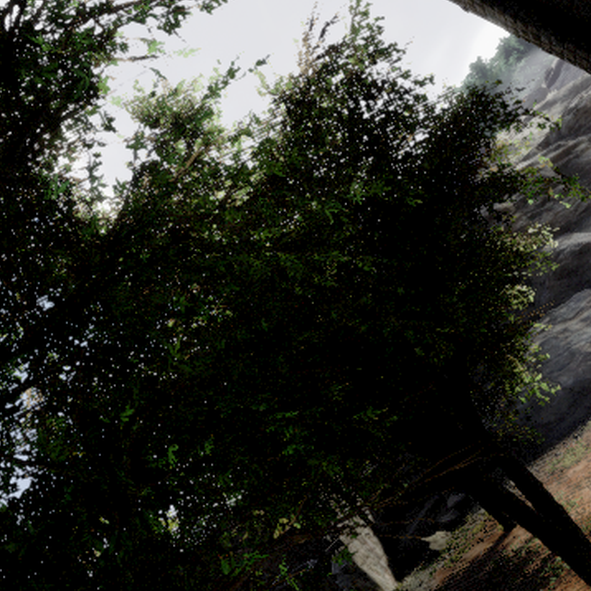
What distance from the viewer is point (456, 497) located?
74.9ft

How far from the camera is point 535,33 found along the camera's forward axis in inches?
601

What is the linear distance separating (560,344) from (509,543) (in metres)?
9.53

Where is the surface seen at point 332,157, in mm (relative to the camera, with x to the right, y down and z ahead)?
(508, -2182, 9193)

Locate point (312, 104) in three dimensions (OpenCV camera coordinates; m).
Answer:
(0.18, -3.02, 9.20)

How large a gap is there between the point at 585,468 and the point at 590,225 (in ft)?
43.8

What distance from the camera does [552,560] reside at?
41.0 ft

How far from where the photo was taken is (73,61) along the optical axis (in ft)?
5.87

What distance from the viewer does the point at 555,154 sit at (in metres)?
28.6

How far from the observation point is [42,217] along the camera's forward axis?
164 inches

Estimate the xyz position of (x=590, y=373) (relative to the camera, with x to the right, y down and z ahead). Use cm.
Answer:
(1031, 300, 2061)

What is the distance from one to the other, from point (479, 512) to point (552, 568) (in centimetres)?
845

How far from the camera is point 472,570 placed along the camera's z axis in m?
15.5

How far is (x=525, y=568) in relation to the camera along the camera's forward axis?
43.0ft

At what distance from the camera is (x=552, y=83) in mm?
79769

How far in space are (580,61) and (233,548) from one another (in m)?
15.1
